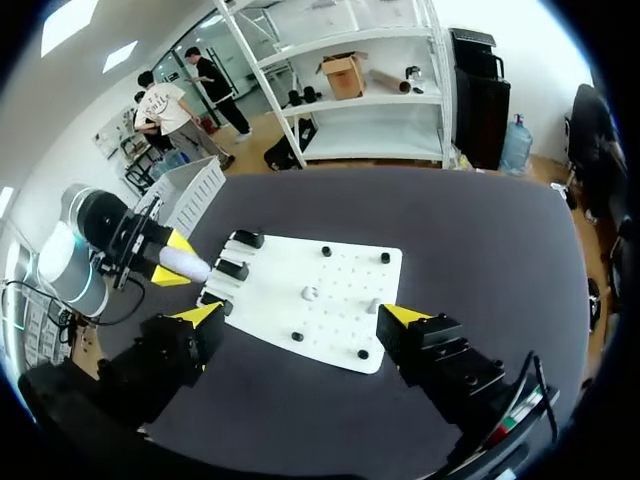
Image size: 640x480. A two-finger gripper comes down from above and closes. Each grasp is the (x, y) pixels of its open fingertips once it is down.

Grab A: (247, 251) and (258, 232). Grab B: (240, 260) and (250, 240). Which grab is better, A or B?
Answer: A

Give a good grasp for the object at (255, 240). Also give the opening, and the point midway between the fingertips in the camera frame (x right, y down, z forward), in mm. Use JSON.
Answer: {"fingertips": [[253, 257], [267, 230]], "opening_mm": 53, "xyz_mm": [-76, 16, 338]}

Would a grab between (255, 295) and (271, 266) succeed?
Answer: No

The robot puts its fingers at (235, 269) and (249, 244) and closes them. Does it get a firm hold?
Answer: No

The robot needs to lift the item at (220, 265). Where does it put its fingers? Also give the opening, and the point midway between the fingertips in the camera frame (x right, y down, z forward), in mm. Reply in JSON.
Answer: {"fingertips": [[229, 286], [242, 260]], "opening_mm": 49, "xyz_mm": [-114, 63, 321]}

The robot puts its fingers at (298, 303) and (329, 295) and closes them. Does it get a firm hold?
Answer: Yes

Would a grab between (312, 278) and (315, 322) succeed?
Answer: Yes

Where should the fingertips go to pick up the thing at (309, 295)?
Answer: [[301, 301], [326, 297]]

